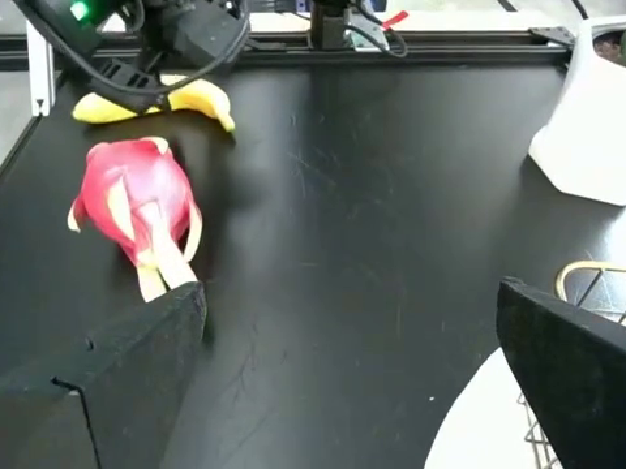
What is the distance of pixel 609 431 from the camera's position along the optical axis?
7.0cm

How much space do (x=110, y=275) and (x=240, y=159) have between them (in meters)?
0.184

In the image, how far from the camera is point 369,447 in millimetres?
283

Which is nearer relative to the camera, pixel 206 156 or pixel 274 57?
pixel 206 156

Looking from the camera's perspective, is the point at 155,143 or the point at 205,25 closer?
the point at 155,143

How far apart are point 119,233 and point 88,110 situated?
0.253 metres

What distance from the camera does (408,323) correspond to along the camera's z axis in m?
0.342

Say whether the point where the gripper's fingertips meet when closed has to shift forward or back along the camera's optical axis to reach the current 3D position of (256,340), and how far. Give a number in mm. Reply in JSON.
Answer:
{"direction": "forward", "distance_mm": 222}

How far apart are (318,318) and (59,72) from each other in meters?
0.514

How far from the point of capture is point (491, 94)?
566 millimetres

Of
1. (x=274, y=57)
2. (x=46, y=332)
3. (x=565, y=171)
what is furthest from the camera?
(x=274, y=57)

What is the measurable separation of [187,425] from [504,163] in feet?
1.348

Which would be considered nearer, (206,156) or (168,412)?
(168,412)

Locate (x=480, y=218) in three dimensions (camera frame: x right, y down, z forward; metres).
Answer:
(0.166, -0.016, 0.418)

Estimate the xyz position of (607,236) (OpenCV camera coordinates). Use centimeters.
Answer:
(28.5, 0.2, 40.4)

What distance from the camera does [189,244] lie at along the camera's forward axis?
338 mm

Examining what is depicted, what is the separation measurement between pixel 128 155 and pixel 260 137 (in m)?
0.190

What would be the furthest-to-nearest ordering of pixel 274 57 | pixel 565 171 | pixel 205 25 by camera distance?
pixel 274 57, pixel 565 171, pixel 205 25

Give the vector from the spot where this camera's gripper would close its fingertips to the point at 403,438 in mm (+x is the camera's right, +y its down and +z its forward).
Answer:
(49, 120, 177)

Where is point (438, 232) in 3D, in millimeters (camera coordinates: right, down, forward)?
(120, -2, 406)

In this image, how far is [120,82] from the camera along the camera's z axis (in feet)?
1.251

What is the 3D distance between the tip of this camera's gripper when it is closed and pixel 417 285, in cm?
26.9

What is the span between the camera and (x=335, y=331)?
337 mm

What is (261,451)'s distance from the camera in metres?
0.280

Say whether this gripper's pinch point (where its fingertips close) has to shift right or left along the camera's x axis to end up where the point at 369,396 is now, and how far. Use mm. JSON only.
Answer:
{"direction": "right", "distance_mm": 29}

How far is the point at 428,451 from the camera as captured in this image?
281mm

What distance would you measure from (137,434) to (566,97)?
46.3 centimetres
